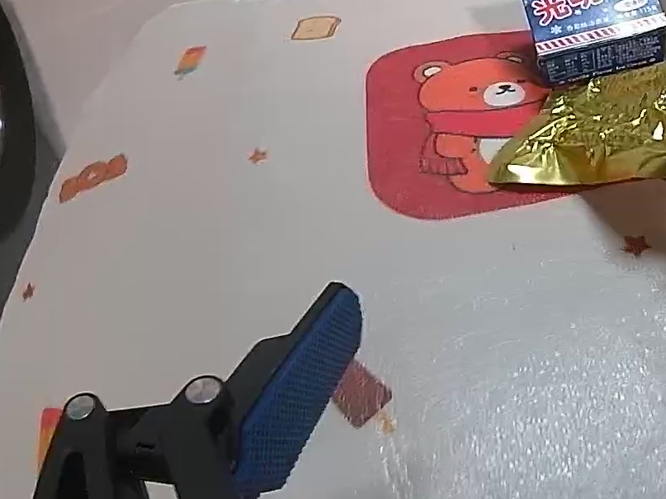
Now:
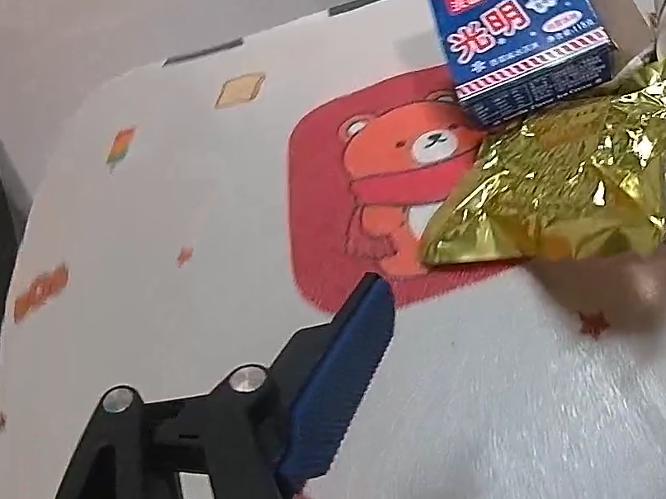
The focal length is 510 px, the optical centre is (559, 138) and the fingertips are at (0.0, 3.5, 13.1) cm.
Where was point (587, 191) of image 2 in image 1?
[647, 129]
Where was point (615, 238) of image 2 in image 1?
out of view
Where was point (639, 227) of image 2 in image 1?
out of view
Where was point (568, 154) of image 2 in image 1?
[630, 104]
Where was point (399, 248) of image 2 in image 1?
[469, 169]
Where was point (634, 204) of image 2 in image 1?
out of view
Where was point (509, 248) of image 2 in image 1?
[571, 175]
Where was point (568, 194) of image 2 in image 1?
[631, 131]
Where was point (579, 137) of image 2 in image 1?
[641, 91]
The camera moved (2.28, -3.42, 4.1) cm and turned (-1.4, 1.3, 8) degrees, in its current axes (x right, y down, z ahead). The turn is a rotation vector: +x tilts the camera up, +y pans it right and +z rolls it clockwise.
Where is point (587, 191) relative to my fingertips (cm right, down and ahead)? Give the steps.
In image 1: (647, 129)
Lens distortion: small
Corrected for the turn = (647, 129) rotated by (1.4, -1.3, -8) degrees = (632, 105)
Shift in y = 105 - 191 = -86 px
Pixels from centre = 105 - 138 = -33 px
Depth = (focal length · move down - pixels from centre · move ahead) / shift = (510 · (-3.42) - (-33) · 4.1) / (-86) = (-1744.2 - (-135.3)) / (-86) = -1608.9 / (-86) = 18.7 cm
Right of the camera = (x - centre x) · depth / focal length = (587 - 559) · 18.7 / 510 = 1.0 cm
Down from the camera = (y - centre y) · depth / focal length = (191 - 138) · 18.7 / 510 = 1.9 cm
From the fingertips = (right, down, depth) - fingertips = (1.0, 1.9, 18.7) - (0.0, 3.5, 13.1) = (1.0, -1.6, 5.6) cm
Between the fingers? no
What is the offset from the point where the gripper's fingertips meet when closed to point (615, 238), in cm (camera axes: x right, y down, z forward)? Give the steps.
In image 1: out of view, so can't triangulate
Depth ≈ 16.7 cm
Right of the camera = (x - centre x) · depth / focal length = (615 - 559) · 16.7 / 510 = 1.8 cm
Down from the camera = (y - centre y) · depth / focal length = (238 - 138) · 16.7 / 510 = 3.3 cm
From the fingertips = (right, down, depth) - fingertips = (1.8, 3.3, 16.7) - (0.0, 3.5, 13.1) = (1.8, -0.2, 3.6) cm
Between the fingers? no
